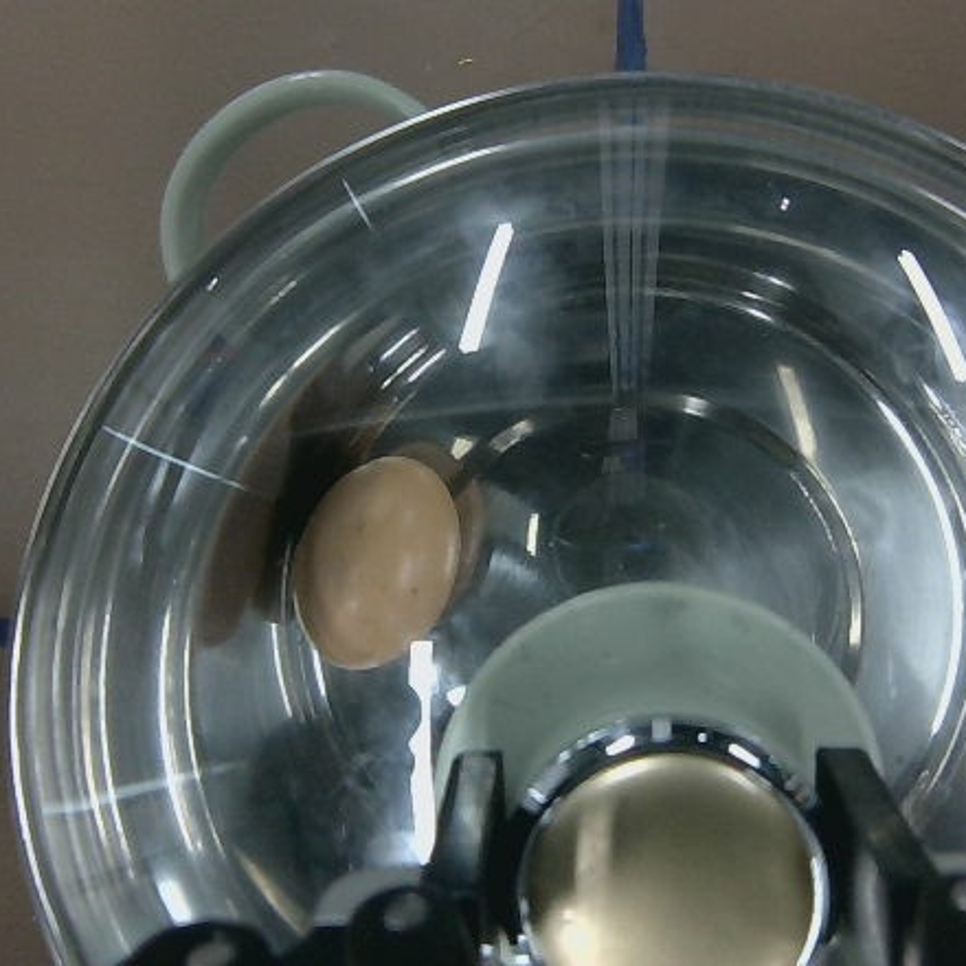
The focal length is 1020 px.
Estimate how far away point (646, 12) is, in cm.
32.8
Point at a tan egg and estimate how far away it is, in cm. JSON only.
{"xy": [380, 547], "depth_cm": 26.4}
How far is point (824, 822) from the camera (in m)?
0.141
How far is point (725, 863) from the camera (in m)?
0.136
